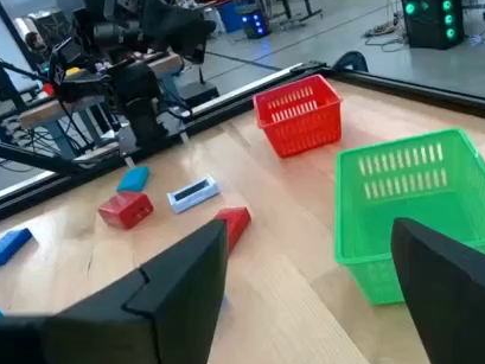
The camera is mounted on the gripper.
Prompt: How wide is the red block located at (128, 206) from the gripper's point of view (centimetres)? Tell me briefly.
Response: The red block located at (128, 206) is roughly 6.3 centimetres across.

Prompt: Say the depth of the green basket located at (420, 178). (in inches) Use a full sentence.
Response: In camera coordinates, the green basket located at (420, 178) has a depth of 13.9 inches.

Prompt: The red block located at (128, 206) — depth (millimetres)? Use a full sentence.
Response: From where the picture was taken, the red block located at (128, 206) is about 485 millimetres away.

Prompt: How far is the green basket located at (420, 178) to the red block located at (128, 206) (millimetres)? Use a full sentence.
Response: From the green basket located at (420, 178) to the red block located at (128, 206) it is 347 millimetres.

